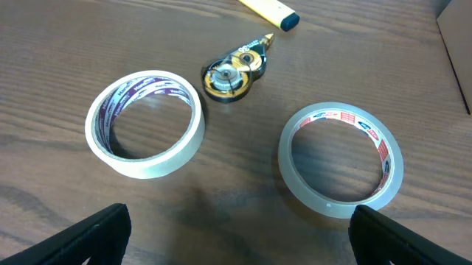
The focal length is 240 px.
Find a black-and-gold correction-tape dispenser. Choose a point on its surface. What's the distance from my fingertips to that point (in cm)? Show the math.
Where the fingertips would meet: at (235, 217), depth ≈ 9.5 cm
Black-and-gold correction-tape dispenser: at (230, 73), depth ≈ 22.0 cm
Forward = object depth − fingertip depth = 22.0 − 9.5 = 12.5 cm
Right of the fingertips ≈ -0.6 cm
Down from the fingertips ≈ -8.9 cm
Total distance = √(forward² + right² + down²) = √(12.5² + (-0.6)² + (-8.9)²) = 15.4 cm
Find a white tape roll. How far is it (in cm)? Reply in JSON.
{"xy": [153, 82], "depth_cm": 21.3}
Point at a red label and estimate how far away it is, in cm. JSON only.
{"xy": [382, 147], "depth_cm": 19.1}
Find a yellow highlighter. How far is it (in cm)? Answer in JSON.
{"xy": [276, 15], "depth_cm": 26.3}
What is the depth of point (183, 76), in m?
0.236
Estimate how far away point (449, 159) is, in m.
0.190
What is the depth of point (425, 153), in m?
0.193
